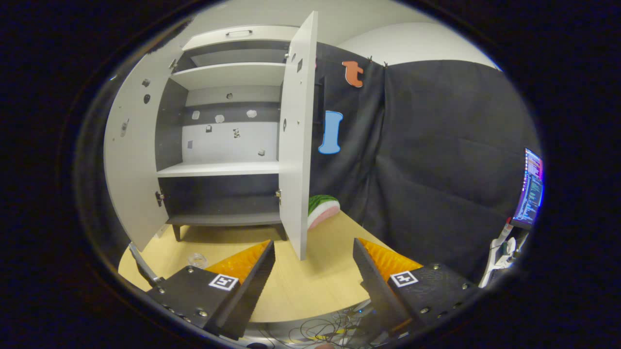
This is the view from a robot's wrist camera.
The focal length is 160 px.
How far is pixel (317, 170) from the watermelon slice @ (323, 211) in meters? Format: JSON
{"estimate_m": 0.332}

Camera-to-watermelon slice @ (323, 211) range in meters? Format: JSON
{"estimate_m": 0.767}

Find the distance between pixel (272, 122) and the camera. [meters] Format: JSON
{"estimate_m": 0.685}

